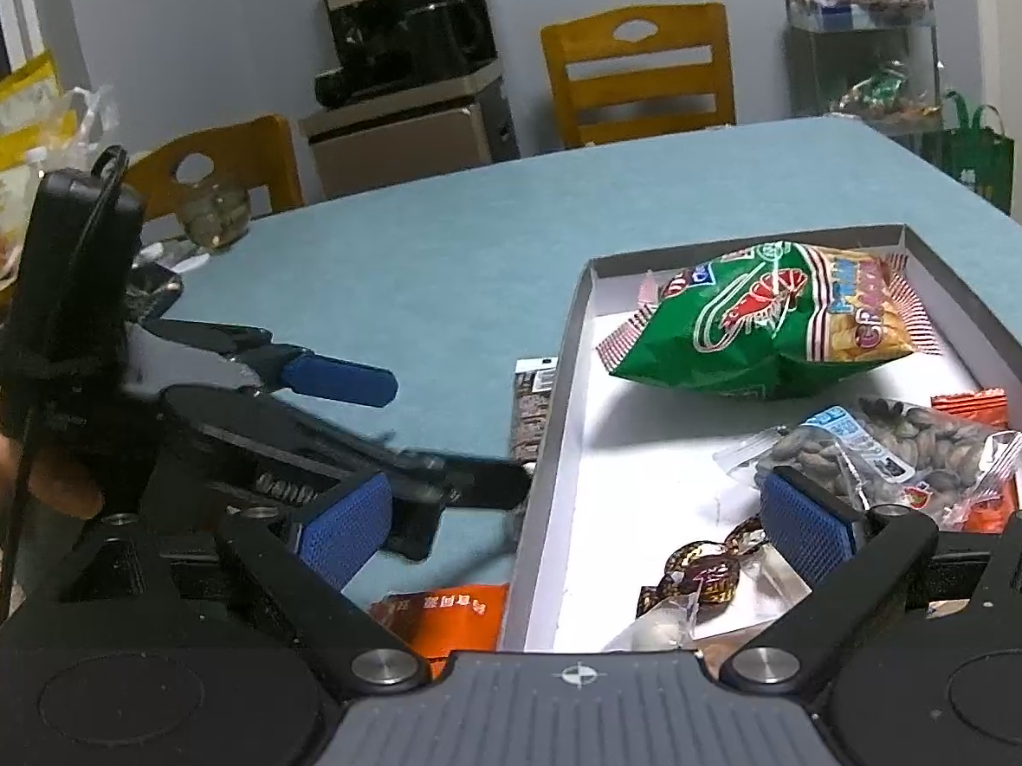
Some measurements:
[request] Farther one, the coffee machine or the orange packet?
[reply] The coffee machine
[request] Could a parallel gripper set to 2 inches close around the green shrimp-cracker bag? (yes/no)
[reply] No
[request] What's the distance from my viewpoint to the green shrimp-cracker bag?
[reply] 9.8 inches
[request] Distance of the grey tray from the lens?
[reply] 10.0 inches
